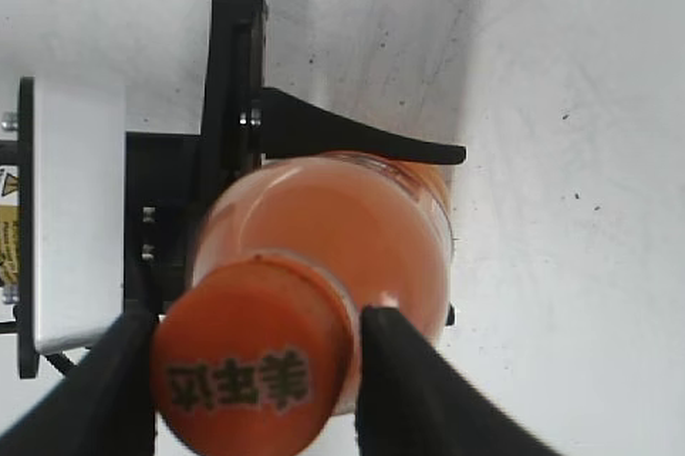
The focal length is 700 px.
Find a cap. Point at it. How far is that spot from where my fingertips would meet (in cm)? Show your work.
Where the fingertips would meet: pixel (259, 364), depth ≈ 12.1 cm
Cap: pixel (252, 350), depth ≈ 10.2 cm
Forward = object depth − fingertip depth = 10.2 − 12.1 = -1.9 cm
Right of the fingertips ≈ -0.1 cm
Down from the fingertips ≈ -0.6 cm
Distance = √(forward² + right² + down²) = √((-1.9)² + (-0.1)² + (-0.6)²) = 2.0 cm
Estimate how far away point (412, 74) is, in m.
0.321
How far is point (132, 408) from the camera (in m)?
0.098
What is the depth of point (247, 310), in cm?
10.3
